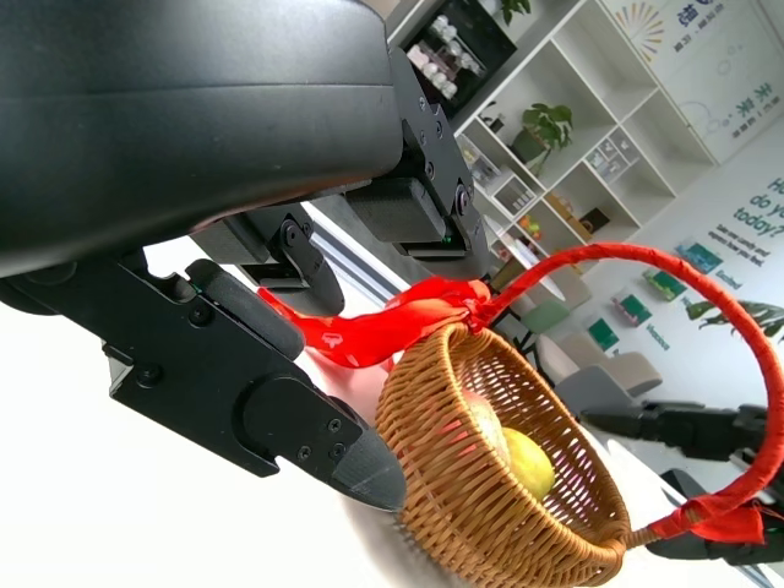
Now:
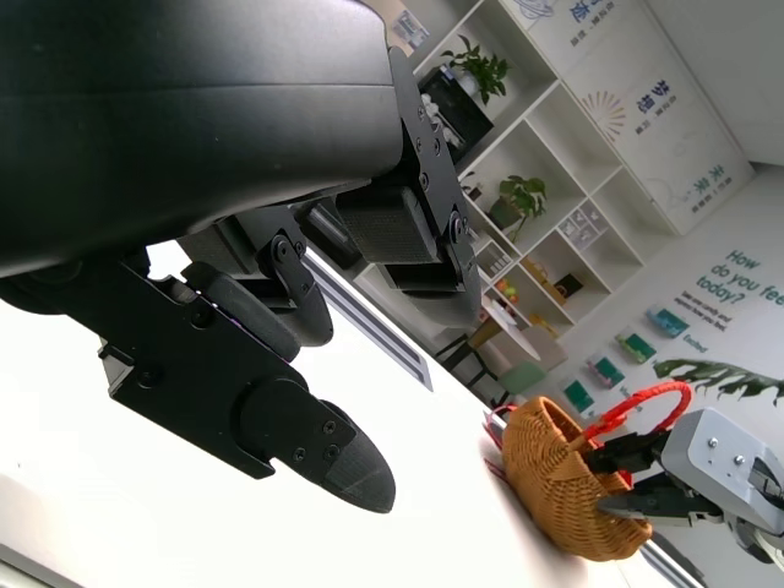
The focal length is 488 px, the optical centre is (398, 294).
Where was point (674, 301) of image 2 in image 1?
[708, 235]
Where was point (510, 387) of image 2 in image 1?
[533, 327]
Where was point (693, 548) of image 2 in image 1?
[716, 483]
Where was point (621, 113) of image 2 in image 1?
[659, 27]
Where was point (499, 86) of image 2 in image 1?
[523, 2]
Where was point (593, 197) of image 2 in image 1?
[624, 125]
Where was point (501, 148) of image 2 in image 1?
[525, 74]
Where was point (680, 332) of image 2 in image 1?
[713, 268]
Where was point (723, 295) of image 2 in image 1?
[762, 228]
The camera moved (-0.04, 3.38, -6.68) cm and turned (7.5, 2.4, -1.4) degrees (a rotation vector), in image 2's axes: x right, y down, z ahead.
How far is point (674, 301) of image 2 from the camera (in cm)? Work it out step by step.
In image 1: (708, 235)
Lens distortion: small
Corrected for the turn = (708, 235) rotated by (-7.5, -2.4, 1.4) degrees = (679, 307)
Parallax in y = 307 - 301 = 6 px, too small to triangulate
Depth ≈ 345.9 cm
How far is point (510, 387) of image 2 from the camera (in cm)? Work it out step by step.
In image 1: (533, 327)
Lens distortion: small
Corrected for the turn = (533, 327) rotated by (-7.5, -2.4, 1.4) degrees = (512, 395)
Parallax in y = 395 - 387 = 8 px, too small to triangulate
Depth ≈ 362.1 cm
